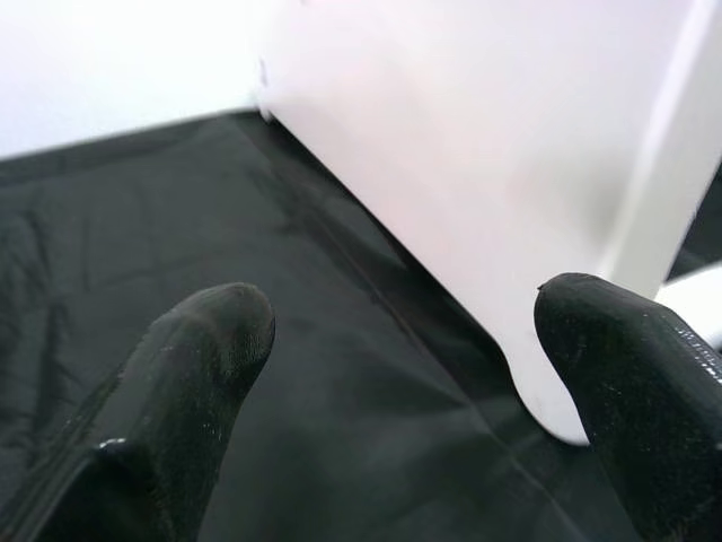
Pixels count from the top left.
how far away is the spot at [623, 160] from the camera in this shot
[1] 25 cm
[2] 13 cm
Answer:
[2]
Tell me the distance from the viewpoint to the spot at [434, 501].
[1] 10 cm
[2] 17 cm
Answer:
[2]
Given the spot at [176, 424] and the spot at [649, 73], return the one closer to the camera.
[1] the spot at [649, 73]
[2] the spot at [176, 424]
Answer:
[2]
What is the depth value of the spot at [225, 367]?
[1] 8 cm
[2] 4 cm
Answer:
[1]
